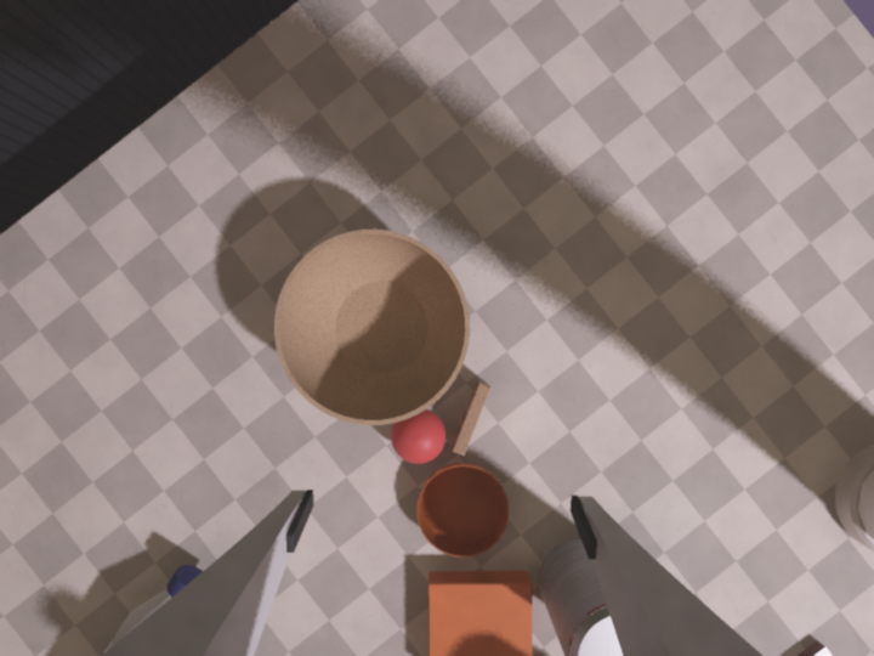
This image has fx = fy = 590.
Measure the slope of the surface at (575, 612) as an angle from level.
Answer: 90°
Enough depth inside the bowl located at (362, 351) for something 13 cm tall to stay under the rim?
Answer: No
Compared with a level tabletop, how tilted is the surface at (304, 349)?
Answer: 67°
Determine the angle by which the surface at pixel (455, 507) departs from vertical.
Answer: 90°
